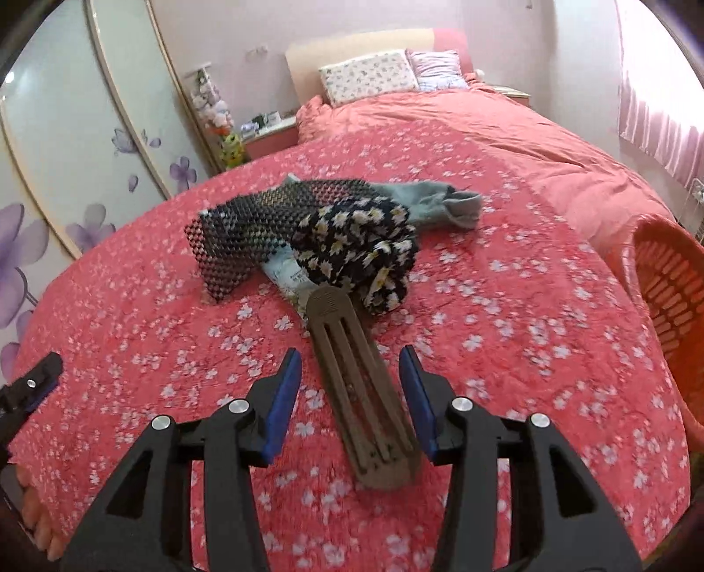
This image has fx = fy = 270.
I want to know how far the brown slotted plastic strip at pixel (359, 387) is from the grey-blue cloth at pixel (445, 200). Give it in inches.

5.2 inches.

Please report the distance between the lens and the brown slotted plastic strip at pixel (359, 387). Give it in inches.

4.6 inches.

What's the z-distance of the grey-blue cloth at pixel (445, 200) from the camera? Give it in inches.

6.8 inches.

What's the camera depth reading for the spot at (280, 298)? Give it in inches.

6.6 inches.

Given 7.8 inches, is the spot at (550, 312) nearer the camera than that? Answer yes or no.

Yes.

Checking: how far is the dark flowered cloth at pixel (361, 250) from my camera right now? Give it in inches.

5.0 inches.

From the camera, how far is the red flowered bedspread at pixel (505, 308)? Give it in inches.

5.1 inches.

